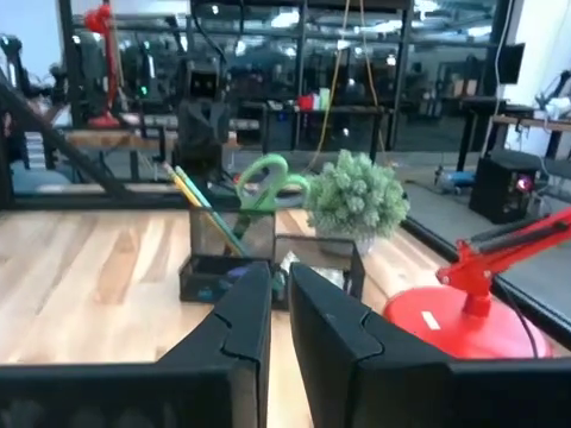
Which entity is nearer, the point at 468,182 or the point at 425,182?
the point at 468,182

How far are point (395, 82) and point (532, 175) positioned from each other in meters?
2.15

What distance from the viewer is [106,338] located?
1.186 ft

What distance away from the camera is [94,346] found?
349mm

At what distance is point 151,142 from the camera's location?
1631 mm

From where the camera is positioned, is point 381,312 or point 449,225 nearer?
point 381,312

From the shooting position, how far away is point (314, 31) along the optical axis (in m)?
4.43

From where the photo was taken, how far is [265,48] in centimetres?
440.1

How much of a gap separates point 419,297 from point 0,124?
705 mm

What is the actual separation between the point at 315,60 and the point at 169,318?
456.1cm

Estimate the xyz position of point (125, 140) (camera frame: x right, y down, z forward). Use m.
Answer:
(-0.700, -0.320, 1.623)

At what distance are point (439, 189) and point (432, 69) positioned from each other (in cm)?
169.7

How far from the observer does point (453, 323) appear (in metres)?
0.39

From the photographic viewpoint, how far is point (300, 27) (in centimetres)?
439.5

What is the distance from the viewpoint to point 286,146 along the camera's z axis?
178.85 inches

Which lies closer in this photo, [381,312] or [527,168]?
[381,312]

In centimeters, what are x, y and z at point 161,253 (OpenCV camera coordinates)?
(-18.1, 5.8, 54.6)
